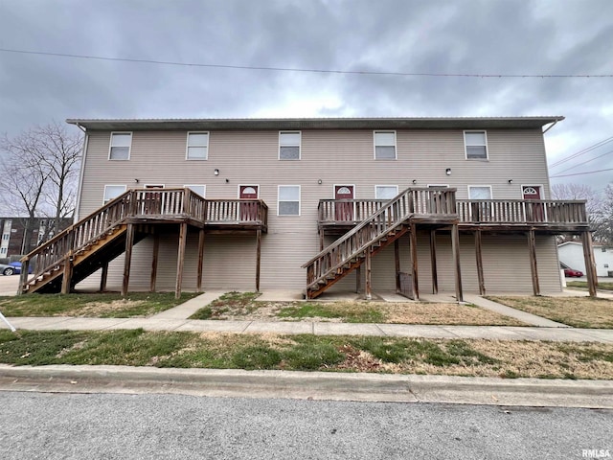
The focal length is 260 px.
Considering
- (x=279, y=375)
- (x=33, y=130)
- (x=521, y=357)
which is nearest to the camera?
(x=279, y=375)

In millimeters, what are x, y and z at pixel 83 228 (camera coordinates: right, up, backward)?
(-7811, 50, -9117)

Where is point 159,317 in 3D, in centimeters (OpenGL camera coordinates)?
(-354, -211, -626)

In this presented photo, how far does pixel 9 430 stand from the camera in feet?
7.54

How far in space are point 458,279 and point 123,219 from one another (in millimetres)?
11568

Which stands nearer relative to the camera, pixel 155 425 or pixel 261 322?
pixel 155 425

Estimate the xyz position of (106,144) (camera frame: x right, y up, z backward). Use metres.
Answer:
(-9.72, 4.17, -12.65)

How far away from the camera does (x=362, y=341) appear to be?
4398mm

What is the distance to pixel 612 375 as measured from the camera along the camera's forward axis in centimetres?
327

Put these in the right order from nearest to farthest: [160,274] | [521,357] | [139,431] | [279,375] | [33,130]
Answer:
[139,431], [279,375], [521,357], [160,274], [33,130]

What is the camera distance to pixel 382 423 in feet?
8.01

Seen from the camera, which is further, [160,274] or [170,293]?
[160,274]

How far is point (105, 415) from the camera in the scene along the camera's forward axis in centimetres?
255

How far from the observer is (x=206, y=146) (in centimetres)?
1262

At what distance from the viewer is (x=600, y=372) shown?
334 cm

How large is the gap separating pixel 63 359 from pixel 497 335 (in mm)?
7119

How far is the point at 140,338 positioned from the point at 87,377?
1227 millimetres

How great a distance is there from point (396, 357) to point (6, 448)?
401 cm

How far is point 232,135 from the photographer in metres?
12.7

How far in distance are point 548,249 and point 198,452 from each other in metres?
15.0

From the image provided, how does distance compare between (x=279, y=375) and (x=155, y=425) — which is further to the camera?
(x=279, y=375)

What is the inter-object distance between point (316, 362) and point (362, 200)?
26.2 feet

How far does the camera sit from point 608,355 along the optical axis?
395 cm
